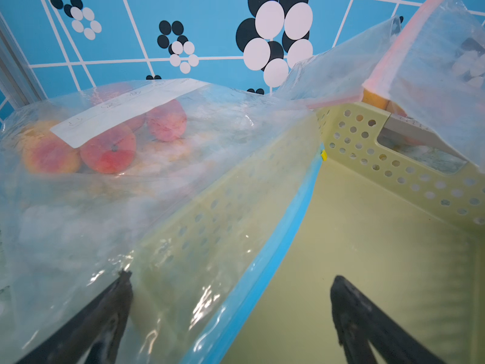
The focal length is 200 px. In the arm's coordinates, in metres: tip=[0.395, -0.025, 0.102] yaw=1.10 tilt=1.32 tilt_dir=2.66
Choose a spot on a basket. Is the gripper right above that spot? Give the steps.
Basket: pixel (407, 228)
Going straight down, the gripper lands at: (223, 338)
Gap right in the image ≈ 0.206 m
Gap up in the image ≈ 0.095 m
Image right, in the arm's axes = (cos(yaw), sin(yaw)) = (cos(1.10), sin(1.10)) = (0.454, 0.891)
Image up, in the arm's axes = (-sin(yaw), cos(yaw)) = (-0.891, 0.454)
Move = gap right × image right + gap up × image up = 0.206 × (0.454, 0.891) + 0.095 × (-0.891, 0.454) = (0.009, 0.227) m
Goal = tip + move = (0.395, -0.025) + (0.009, 0.227) = (0.404, 0.202) m
Length of the move = √(0.009² + 0.227²) = 0.227 m
Lined up (within 0.02 m)? 0.227 ≥ 0.02, so no
